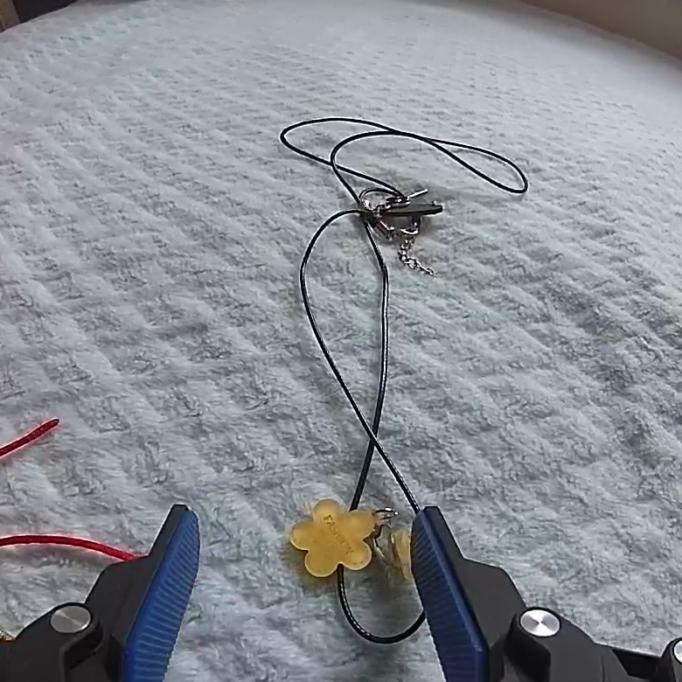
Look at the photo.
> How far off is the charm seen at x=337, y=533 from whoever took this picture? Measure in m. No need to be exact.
0.13
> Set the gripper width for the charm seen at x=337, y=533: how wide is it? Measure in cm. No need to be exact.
2
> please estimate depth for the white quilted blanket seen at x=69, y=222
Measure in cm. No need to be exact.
20
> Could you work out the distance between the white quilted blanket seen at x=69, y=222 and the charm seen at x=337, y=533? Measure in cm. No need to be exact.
16
